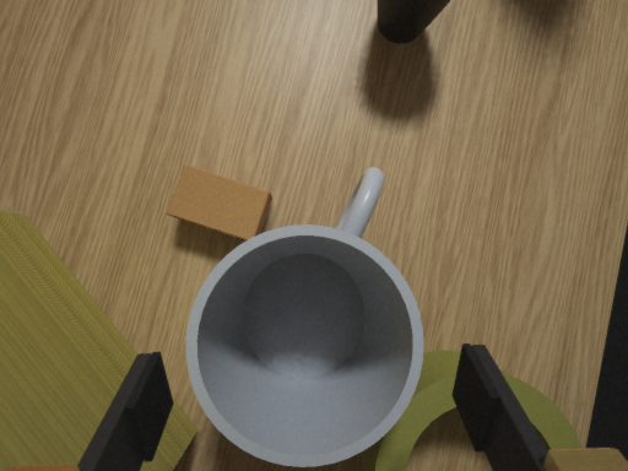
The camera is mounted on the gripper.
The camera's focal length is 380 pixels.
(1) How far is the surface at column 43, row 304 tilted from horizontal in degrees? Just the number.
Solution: 90
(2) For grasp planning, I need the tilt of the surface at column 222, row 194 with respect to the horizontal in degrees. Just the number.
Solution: 0
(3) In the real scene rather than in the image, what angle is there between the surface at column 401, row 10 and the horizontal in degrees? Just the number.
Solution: 81
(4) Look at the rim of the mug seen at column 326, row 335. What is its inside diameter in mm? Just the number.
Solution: 84
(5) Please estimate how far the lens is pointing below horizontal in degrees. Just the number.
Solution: 85
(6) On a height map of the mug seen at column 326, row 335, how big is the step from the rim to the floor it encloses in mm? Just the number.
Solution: 84
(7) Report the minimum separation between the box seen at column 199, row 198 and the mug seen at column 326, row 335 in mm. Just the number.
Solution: 8
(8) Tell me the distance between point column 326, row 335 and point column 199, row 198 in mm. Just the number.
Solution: 111
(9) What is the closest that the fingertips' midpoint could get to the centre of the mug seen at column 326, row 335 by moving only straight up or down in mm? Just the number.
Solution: 3
